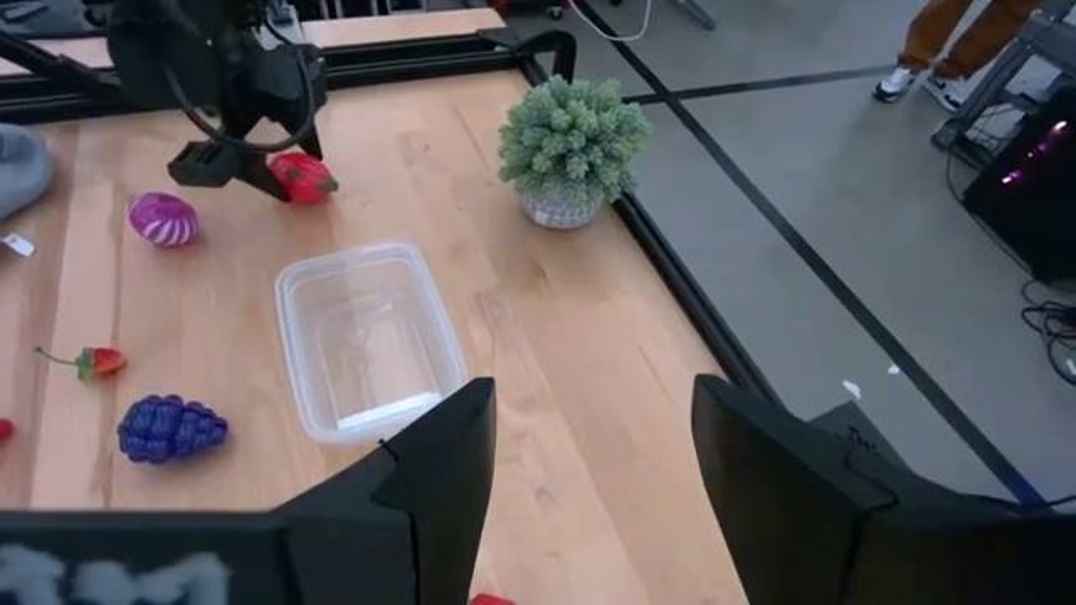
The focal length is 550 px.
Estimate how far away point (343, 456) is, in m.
0.414
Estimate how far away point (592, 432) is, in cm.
44.8
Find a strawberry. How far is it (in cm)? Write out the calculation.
Position in the image: (296, 168)
Opposite edges: (286, 188), (320, 163)
Apparent span = sqrt((320 - 286)**2 + (188 - 163)**2) = 42 px
Real span ~ 4.2 cm
Distance = focal length * real span / apparent span = 550 * 4.2 / 42 = 55.0 cm
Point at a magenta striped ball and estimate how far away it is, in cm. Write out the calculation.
Position in the image: (162, 217)
Opposite edges: (163, 194), (163, 246)
Apparent span = 246 - 194 = 52 px
Real span ~ 4.8 cm
Distance = focal length * real span / apparent span = 550 * 4.8 / 52 = 50.8 cm
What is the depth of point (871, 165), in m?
2.218
